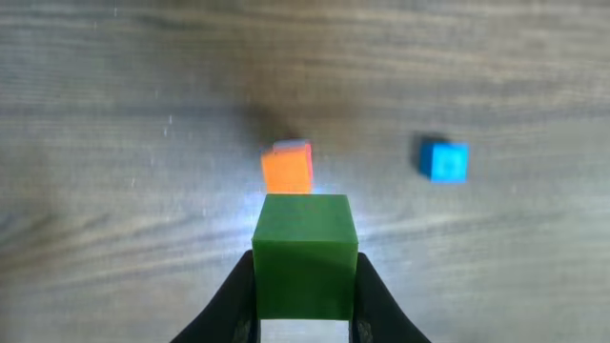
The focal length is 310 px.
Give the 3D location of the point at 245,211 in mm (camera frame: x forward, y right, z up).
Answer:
(264, -49, -31)

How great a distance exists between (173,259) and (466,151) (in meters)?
0.253

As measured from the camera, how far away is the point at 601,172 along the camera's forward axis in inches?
10.18

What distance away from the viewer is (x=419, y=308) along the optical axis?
0.913 ft

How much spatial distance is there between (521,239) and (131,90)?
0.350 meters

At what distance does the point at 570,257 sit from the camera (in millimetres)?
271

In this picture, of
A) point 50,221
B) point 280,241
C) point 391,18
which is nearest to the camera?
point 280,241

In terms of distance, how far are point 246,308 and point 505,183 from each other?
260 millimetres

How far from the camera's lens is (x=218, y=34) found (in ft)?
0.796

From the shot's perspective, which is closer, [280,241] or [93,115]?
[280,241]

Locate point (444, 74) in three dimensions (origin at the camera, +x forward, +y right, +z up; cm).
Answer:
(24.6, 11.2, 7.9)

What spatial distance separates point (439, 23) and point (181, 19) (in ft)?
0.659

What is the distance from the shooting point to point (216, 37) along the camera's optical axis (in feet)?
0.797

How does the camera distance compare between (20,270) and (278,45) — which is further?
(20,270)

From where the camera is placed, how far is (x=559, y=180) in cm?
25.9

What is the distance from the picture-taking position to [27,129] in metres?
0.254

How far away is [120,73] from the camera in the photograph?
0.810 feet

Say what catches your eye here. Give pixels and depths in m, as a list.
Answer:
- orange cube (287,170): 0.191 m
- green cube (305,252): 0.076 m
